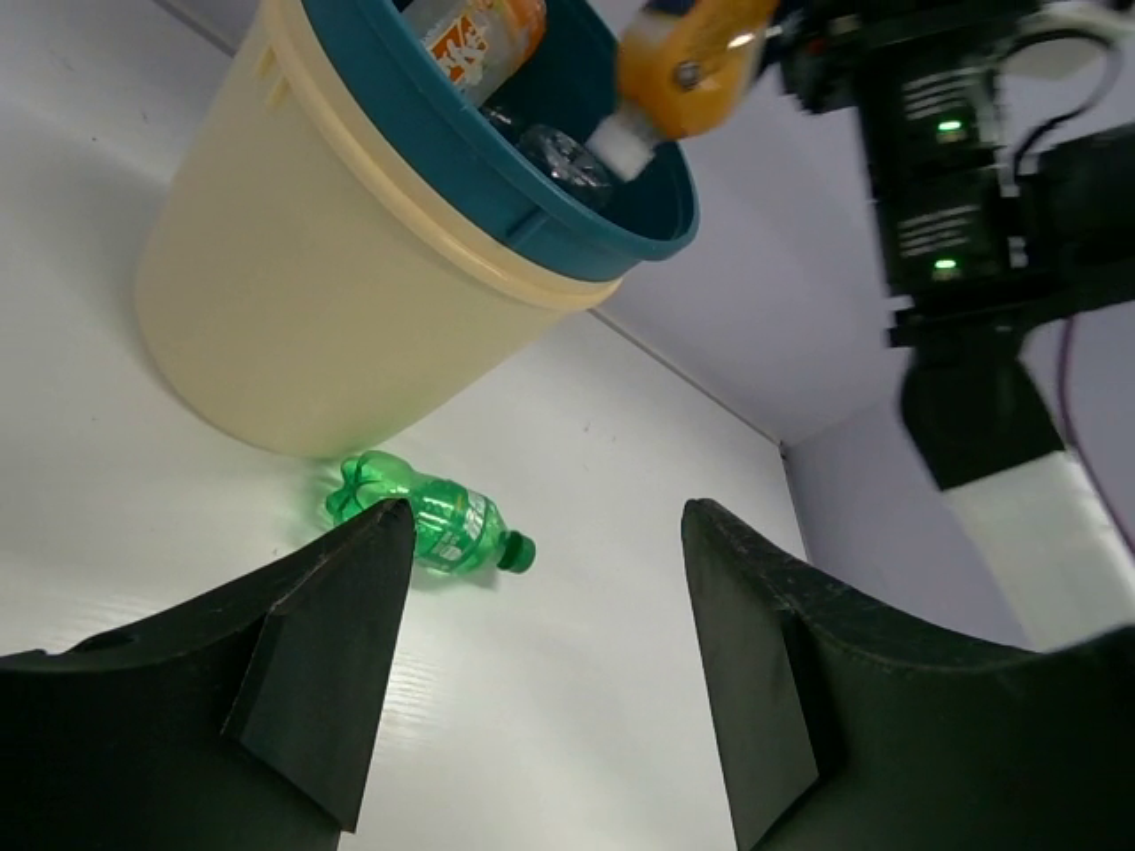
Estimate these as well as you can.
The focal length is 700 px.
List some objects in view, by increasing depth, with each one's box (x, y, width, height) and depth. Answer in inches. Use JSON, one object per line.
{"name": "beige trash bin", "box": [137, 0, 482, 457], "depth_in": 12.9}
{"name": "clear plastic bottle", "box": [403, 0, 143, 106], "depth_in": 14.3}
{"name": "clear plastic bottle", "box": [516, 124, 98, 87], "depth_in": 15.8}
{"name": "green plastic bottle", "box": [326, 450, 210, 124], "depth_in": 18.4}

